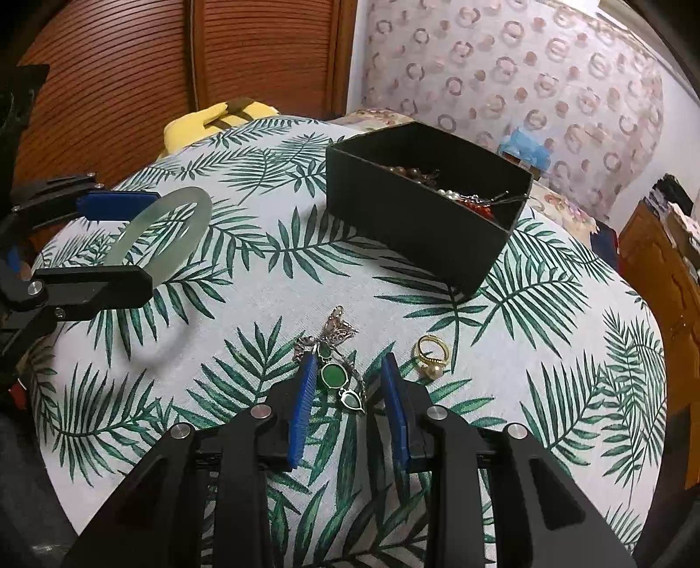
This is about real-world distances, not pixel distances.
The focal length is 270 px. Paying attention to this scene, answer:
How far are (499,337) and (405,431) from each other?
4.16 inches

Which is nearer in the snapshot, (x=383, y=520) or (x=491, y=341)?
(x=383, y=520)

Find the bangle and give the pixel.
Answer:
(196, 216)

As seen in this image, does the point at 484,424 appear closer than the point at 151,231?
Yes

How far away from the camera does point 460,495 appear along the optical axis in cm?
4.6

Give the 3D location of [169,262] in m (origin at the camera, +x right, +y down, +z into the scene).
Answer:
(-0.070, -0.012, 0.088)

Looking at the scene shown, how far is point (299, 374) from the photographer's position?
10.1 cm

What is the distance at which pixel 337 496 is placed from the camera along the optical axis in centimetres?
9.2

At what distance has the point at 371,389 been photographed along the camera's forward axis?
0.125m

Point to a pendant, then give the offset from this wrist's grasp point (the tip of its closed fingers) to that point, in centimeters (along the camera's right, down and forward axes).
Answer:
[335,365], offset (-0.8, -0.2, -0.1)

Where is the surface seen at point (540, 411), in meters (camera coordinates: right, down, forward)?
(0.111, 0.067, 0.116)

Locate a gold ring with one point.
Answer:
(431, 352)

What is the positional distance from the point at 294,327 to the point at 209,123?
2.261 ft

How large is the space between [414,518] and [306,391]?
0.255ft

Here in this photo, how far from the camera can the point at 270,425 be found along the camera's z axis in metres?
0.073

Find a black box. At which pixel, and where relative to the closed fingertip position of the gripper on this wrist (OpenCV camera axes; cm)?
(411,227), offset (3.7, -7.7, 2.9)

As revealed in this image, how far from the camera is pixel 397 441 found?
0.074 metres

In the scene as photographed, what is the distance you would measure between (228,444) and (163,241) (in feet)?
0.615

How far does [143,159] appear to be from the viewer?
0.599m

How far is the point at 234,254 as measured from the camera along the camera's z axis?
0.172 m

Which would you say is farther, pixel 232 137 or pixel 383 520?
pixel 232 137
